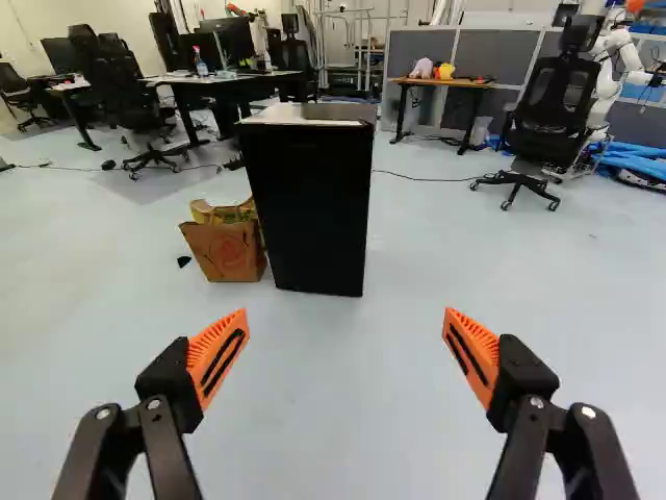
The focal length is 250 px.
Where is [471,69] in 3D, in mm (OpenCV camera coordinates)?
(1442, -2159, 2741)

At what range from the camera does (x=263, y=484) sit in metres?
0.705

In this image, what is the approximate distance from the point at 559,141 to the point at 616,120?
1.699 m

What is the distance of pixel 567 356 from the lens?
100.3 cm

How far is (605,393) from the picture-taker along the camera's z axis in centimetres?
89.5

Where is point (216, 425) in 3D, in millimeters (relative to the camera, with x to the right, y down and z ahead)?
(-423, 548, 817)

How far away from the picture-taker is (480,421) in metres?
0.832

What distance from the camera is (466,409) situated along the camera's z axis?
0.859 m

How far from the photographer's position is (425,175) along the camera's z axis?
7.856 feet

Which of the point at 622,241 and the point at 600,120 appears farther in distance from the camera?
the point at 600,120

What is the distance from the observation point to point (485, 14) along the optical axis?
5918 millimetres

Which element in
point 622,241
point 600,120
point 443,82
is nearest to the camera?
point 622,241

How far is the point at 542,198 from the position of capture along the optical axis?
2033mm

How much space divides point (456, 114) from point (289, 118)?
3099 millimetres

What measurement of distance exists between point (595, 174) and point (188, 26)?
26.536ft

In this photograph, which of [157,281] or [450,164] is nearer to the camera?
[157,281]

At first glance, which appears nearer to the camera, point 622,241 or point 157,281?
point 157,281

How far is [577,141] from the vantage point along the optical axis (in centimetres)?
162.6

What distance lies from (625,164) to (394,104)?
2613 millimetres

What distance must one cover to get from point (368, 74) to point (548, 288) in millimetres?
5333

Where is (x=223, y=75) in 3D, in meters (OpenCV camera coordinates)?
(-1.022, -1.574, 2.068)

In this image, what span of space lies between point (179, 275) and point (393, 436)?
4.271 feet

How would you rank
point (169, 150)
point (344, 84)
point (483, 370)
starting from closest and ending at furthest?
1. point (483, 370)
2. point (169, 150)
3. point (344, 84)
